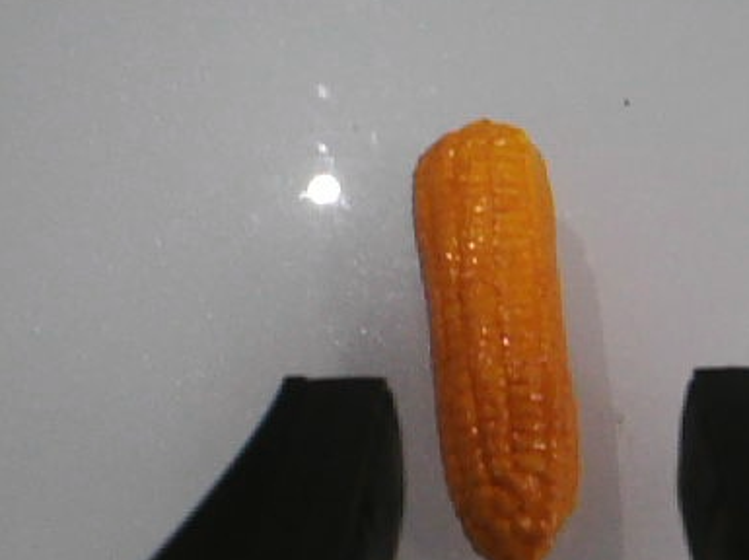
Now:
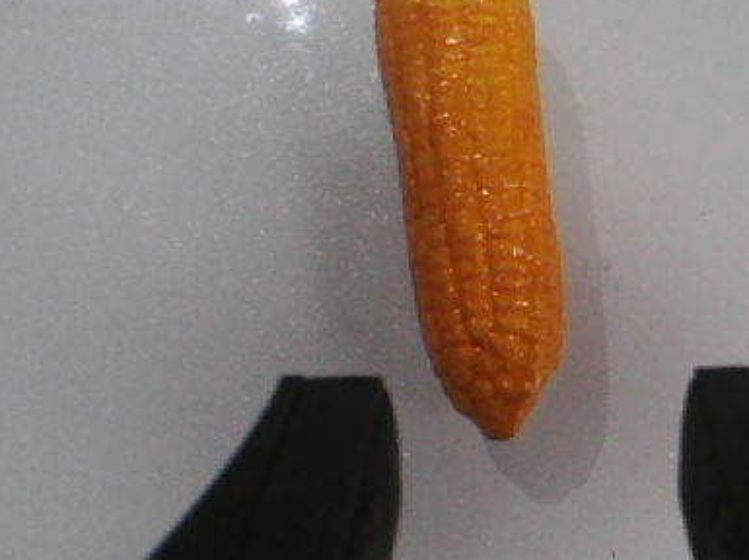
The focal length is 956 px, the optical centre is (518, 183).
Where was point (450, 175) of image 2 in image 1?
[475, 326]
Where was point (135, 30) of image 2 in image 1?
[199, 205]
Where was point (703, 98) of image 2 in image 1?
[705, 266]
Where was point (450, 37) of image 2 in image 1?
[478, 206]
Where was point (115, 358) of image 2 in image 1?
[157, 505]
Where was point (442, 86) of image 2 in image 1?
[470, 248]
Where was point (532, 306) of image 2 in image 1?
[549, 448]
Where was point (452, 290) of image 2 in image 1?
[475, 432]
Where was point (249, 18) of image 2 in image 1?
[301, 196]
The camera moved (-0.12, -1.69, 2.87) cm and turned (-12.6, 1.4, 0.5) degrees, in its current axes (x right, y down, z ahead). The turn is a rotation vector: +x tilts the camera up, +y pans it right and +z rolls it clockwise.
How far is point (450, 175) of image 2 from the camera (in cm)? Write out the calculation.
Match in image 1: (475, 326)
Lens distortion: small
Corrected for the turn = (475, 326) rotated by (12.6, -1.4, -0.5) degrees = (452, 115)
Shift in y = 115 − 175 = -60 px
Pixels from centre = 115 − 183 = -68 px
Depth = (focal length × move down − pixels from centre × move ahead) / shift = (956 × (-1.69) − (-68) × 2.87) / (-60) = (-1615.64 − (-195.16)) / (-60) = -1420.48 / (-60) = 23.7 cm
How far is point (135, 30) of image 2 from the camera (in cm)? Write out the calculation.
Match in image 1: (199, 205)
Lens distortion: small
Corrected for the turn = (199, 205) rotated by (12.6, -1.4, -0.5) degrees = (166, -5)
Shift in y = -5 − 30 = -35 px
Pixels from centre = -5 − 183 = -188 px
Depth = (focal length × move down − pixels from centre × move ahead) / shift = (956 × (-1.69) − (-188) × 2.87) / (-35) = (-1615.64 − (-539.56)) / (-35) = -1076.08 / (-35) = 30.7 cm
